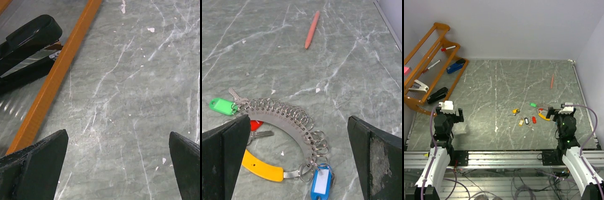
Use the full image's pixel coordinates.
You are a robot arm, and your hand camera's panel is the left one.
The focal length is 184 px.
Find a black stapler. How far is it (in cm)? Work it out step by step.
Pixel: (12, 51)
Endpoints: (2, 43), (28, 83)
Apparent size = √((28 - 2)² + (83 - 43)²) = 48 px
True size ≈ 6.1 cm
Depth = focal length · true size / apparent size = 184 · 6.1 / 48 = 23.4 cm
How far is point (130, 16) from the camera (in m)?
0.333
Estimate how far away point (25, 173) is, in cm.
8.4
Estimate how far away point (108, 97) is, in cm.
25.9
